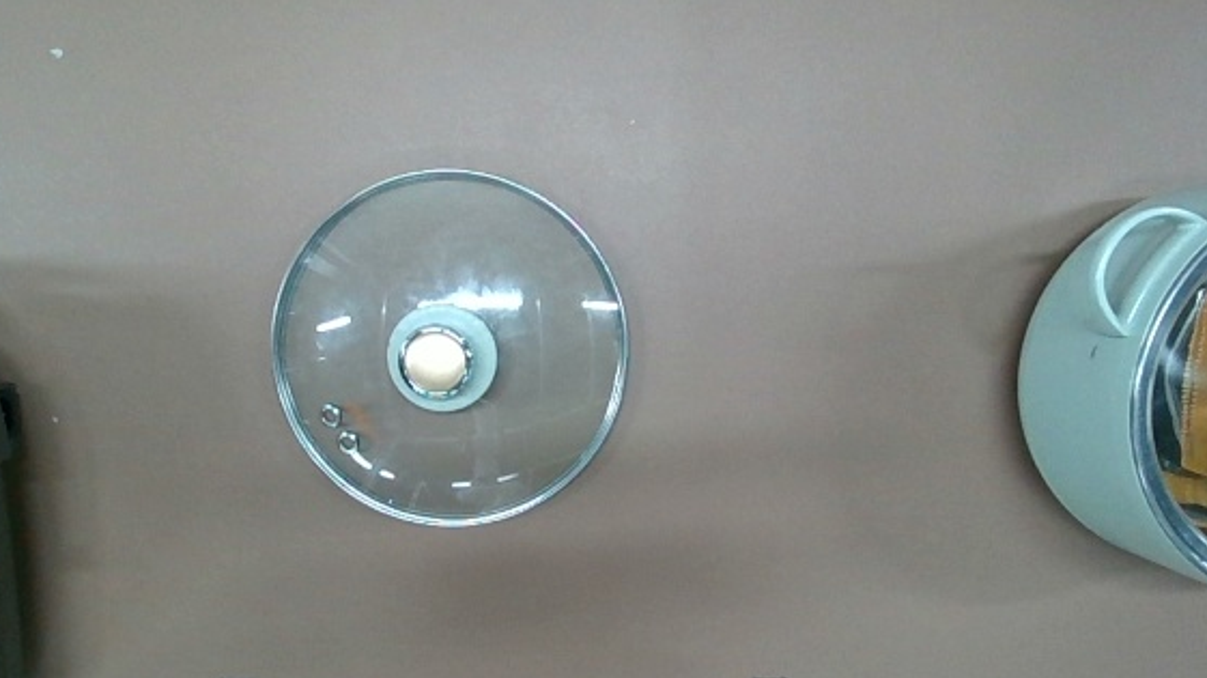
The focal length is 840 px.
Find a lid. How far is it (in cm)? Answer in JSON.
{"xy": [450, 349], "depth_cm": 51.0}
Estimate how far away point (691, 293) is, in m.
0.56
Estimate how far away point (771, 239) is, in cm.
55.3
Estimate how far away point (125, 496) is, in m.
0.58
